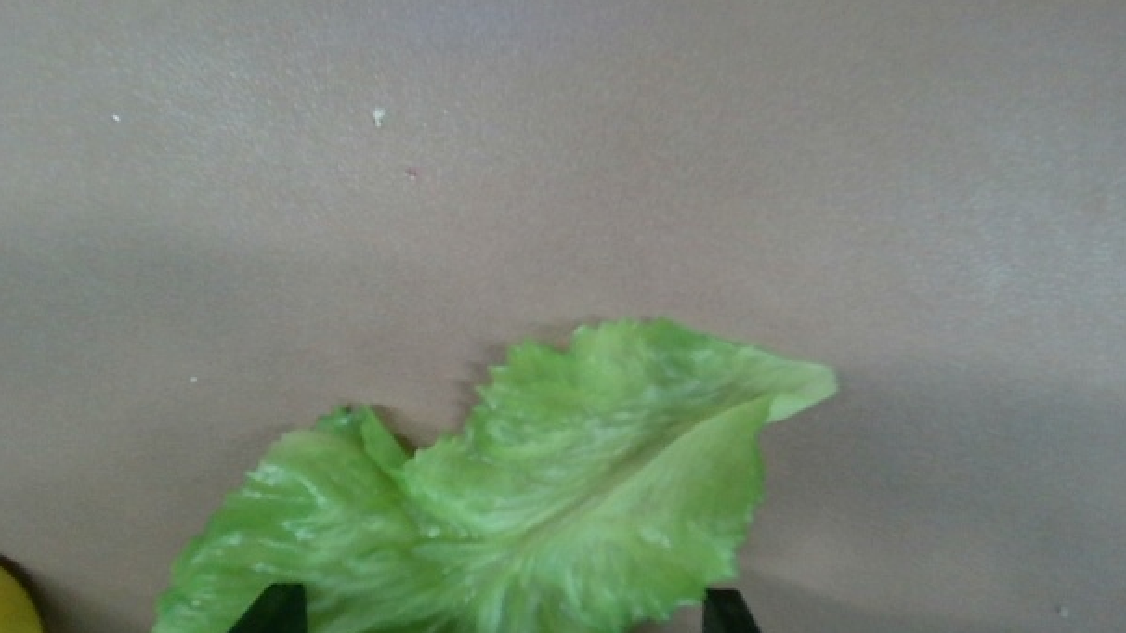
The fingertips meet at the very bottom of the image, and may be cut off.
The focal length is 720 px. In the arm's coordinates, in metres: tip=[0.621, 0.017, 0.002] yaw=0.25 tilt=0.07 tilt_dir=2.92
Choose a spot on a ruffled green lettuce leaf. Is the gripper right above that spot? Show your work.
Ruffled green lettuce leaf: at (476, 568)
Going straight down, the gripper lands at: (510, 609)
Error right in the image: about -0.007 m
Error up in the image: about 0.013 m
Image right, in the arm's axes = (cos(yaw), sin(yaw)) = (cos(0.25), sin(0.25)) = (0.969, 0.247)
Image up, in the arm's axes = (-sin(yaw), cos(yaw)) = (-0.247, 0.969)
Move = error right * image right + error up * image up = -0.007 * (0.969, 0.247) + 0.013 * (-0.247, 0.969) = (-0.010, 0.011) m
New position = tip + move = (0.621, 0.017) + (-0.010, 0.011) = (0.611, 0.028) m
Length of the move = sqrt((-0.010)^2 + 0.011^2) = 0.015 m
Lined up (within 0.02 m)? 0.015 < 0.02, so yes
